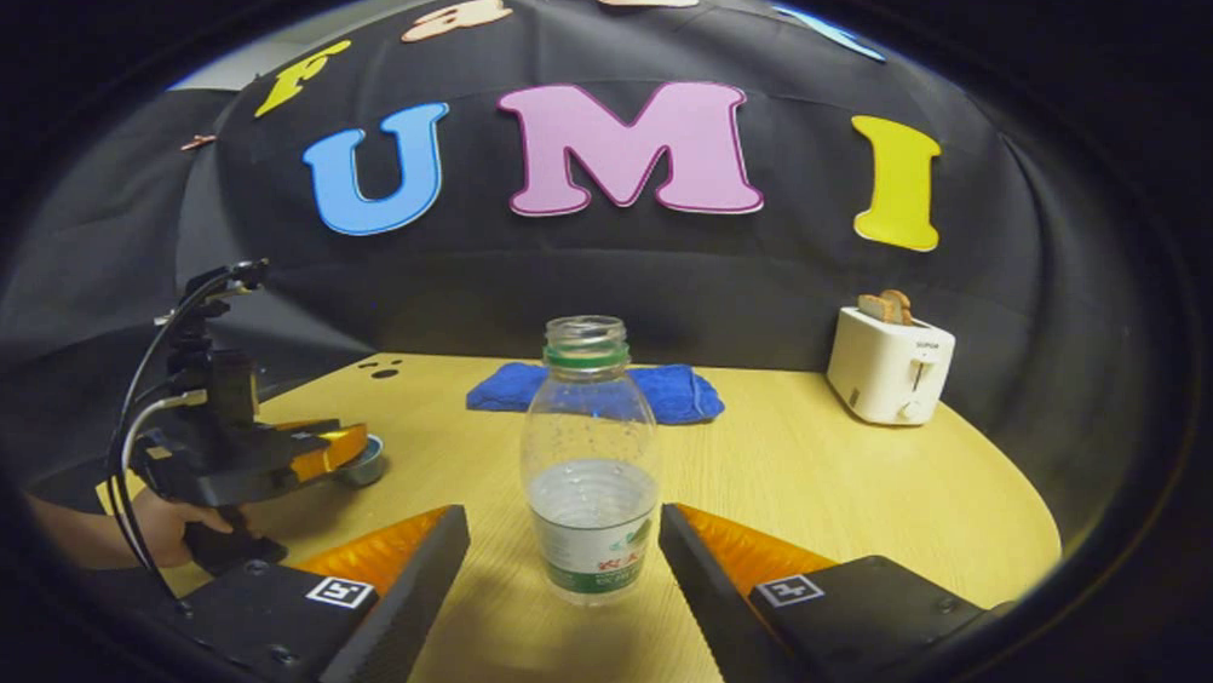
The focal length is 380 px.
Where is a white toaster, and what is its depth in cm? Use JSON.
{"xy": [886, 373], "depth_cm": 35.6}
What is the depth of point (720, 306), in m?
0.573
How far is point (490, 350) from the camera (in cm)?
72.0
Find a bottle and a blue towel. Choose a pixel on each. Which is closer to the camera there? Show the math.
Bottle: pixel (591, 440), depth: about 14.5 cm
Blue towel: pixel (683, 397), depth: about 50.9 cm
Depths: 14.5 < 50.9
Answer: bottle
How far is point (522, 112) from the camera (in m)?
0.459
